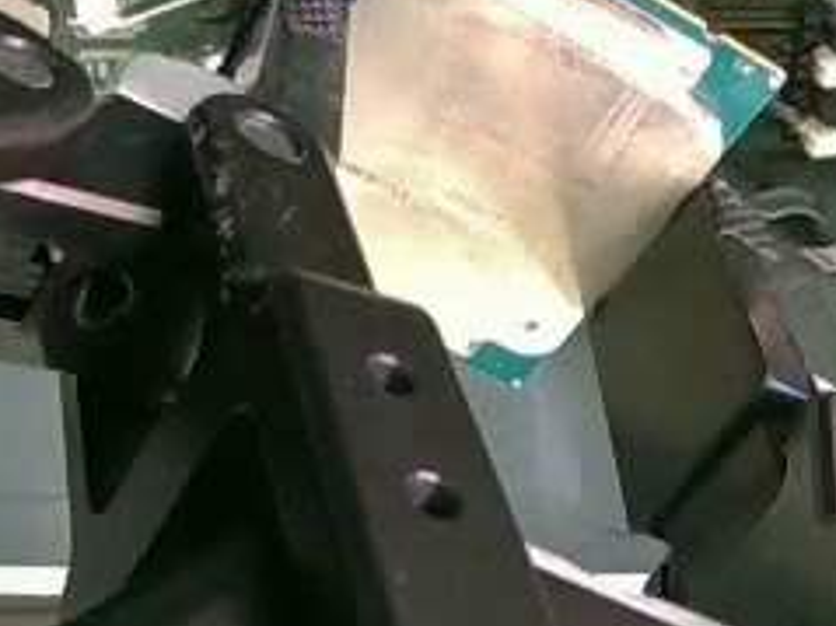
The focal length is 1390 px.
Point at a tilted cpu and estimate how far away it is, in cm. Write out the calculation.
Position in the image: (519, 145)
Endpoints: (343, 36), (652, 234)
Span in pixels = sqrt((652 - 343)**2 + (234 - 36)**2) = 367 px
True span ~ 4.0 cm
Distance from the camera = focal length * true span / span in pixels = 1390 * 4.0 / 367 = 15.1 cm
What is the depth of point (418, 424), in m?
0.083
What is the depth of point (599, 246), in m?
0.154
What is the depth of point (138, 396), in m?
0.109
